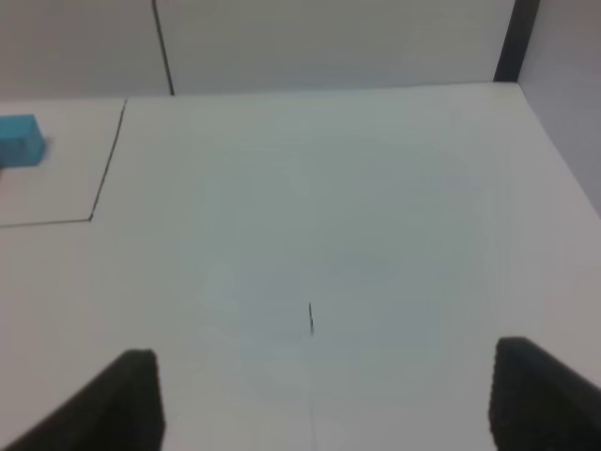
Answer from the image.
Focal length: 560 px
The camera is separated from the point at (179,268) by 48.7 cm.
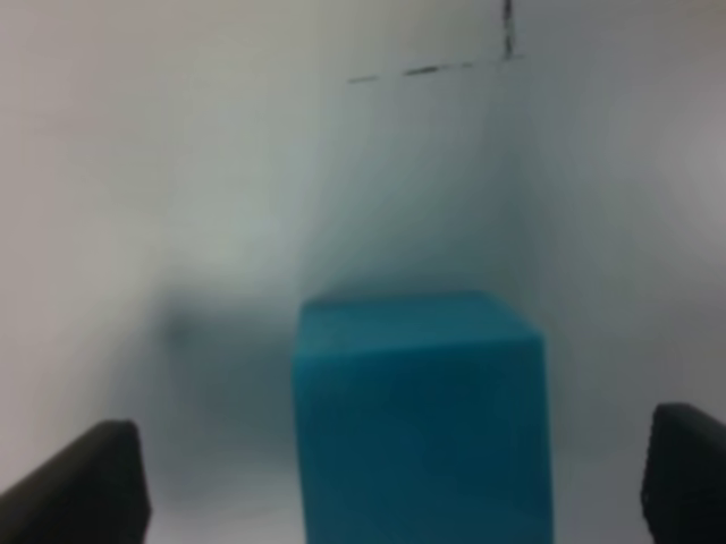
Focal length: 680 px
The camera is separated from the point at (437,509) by 10.5 cm.
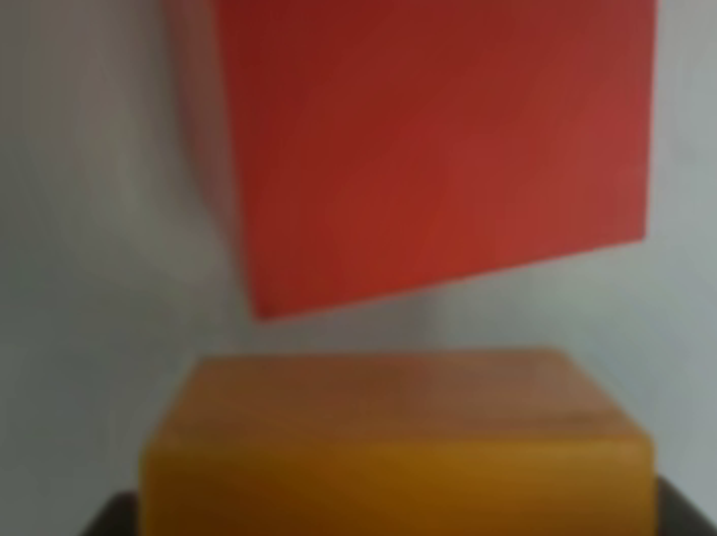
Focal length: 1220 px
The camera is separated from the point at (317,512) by 10.1 cm.
